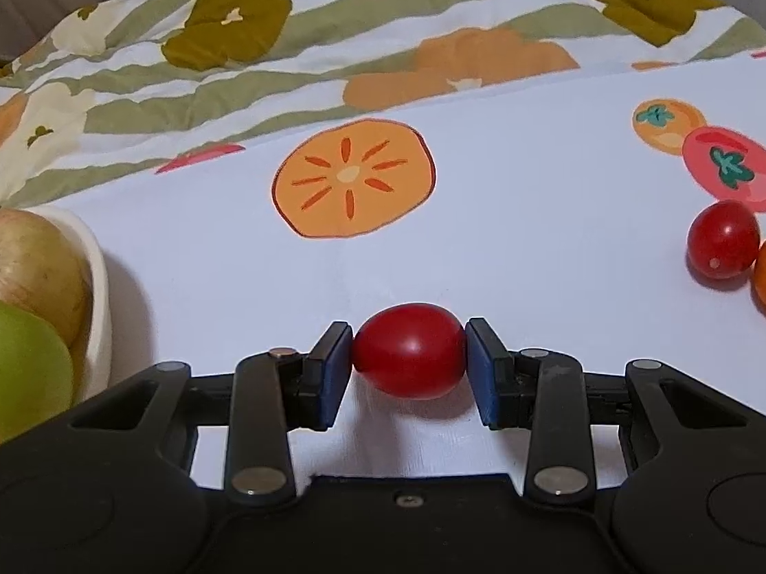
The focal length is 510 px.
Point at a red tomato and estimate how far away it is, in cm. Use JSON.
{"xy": [409, 351], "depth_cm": 13.8}
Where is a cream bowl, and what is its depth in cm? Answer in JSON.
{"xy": [99, 284], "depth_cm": 18.1}
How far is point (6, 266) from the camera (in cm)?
15.5
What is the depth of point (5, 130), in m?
0.731
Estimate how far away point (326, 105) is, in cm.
59.8
